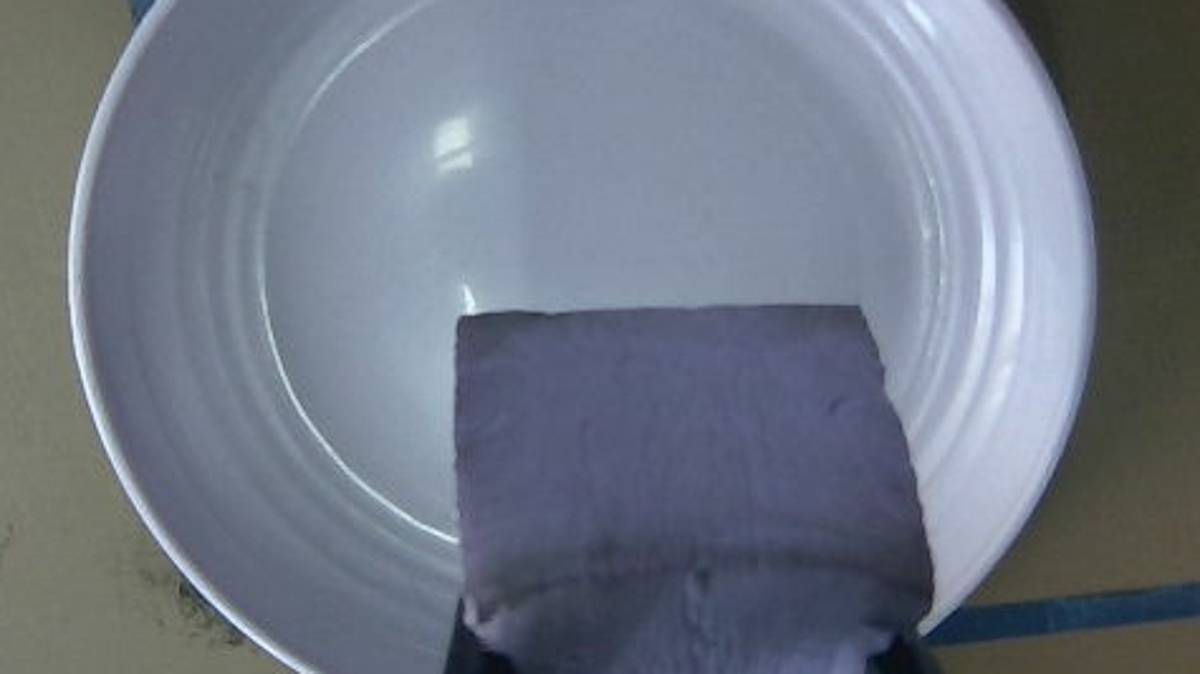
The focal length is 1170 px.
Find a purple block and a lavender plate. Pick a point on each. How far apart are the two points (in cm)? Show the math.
Purple block: at (680, 473), depth ≈ 14.5 cm
Lavender plate: at (529, 56), depth ≈ 23.5 cm
Offset across the image ≈ 6.9 cm
Depth offset = 23.5 - 14.5 = 9.0 cm
Total distance = sqrt(offset across the image^2 + depth offset^2) = sqrt(6.9^2 + 9.0^2) = 11.3 cm
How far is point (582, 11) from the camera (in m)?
0.232
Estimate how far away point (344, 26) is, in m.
0.230
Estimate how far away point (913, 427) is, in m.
0.254
